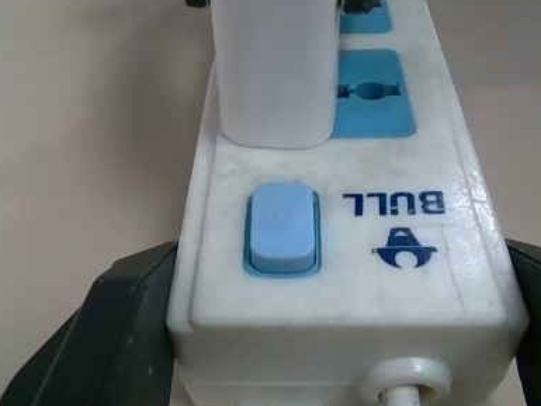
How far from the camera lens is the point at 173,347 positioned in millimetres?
91

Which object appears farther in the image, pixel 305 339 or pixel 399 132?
pixel 399 132

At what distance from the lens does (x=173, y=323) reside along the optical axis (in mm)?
87

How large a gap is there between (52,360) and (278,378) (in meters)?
0.041

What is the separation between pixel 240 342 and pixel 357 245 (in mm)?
26

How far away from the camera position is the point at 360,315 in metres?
0.085

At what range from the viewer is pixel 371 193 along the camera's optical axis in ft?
0.338

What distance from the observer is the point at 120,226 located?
139 millimetres

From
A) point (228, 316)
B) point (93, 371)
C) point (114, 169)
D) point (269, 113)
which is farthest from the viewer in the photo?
point (114, 169)

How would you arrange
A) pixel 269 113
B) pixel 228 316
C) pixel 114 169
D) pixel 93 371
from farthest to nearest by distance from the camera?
1. pixel 114 169
2. pixel 269 113
3. pixel 228 316
4. pixel 93 371

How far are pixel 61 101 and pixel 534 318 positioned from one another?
0.150m

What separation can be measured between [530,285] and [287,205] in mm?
42

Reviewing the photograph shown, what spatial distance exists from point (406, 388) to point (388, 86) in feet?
0.219

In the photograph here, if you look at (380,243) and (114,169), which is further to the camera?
(114,169)

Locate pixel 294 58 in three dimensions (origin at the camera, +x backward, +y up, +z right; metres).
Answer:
(-0.099, 0.026, 0.004)

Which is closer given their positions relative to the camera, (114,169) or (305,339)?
(305,339)

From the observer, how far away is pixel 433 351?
0.287 feet

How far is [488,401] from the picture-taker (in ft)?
0.342

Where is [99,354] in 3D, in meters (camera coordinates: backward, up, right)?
(-0.067, -0.018, -0.021)

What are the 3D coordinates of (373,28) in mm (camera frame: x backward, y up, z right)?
(-145, 45, 27)

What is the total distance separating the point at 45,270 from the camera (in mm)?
131

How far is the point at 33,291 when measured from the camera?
0.415ft
